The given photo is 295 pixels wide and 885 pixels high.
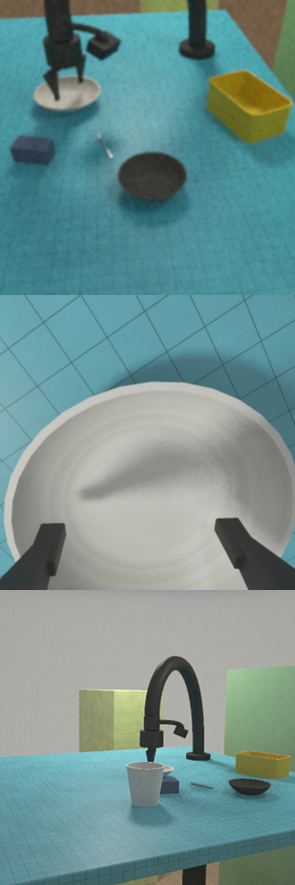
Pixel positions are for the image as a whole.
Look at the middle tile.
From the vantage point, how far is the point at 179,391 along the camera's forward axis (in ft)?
0.30

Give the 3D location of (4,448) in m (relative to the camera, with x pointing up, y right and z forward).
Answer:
(-0.003, -0.068, 0.117)

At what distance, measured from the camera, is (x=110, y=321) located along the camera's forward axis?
0.342 feet

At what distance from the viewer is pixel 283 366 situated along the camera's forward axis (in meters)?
0.12

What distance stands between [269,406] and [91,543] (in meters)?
0.11

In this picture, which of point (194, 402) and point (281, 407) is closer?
point (194, 402)

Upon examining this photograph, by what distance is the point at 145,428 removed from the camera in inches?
4.58

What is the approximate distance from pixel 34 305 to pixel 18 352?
0.02 m

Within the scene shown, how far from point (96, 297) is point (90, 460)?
69 mm

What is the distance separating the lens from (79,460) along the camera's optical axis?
0.382 feet

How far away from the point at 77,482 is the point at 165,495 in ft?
0.15

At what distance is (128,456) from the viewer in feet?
0.40

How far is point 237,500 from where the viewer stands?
0.13m

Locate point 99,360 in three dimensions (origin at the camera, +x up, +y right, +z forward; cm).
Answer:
(3.5, -2.1, 10.9)

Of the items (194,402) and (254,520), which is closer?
(194,402)

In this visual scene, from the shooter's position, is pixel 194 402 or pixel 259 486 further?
pixel 259 486

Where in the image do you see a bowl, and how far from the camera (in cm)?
(152, 488), 13.1 cm

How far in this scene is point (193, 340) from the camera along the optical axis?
0.11 meters
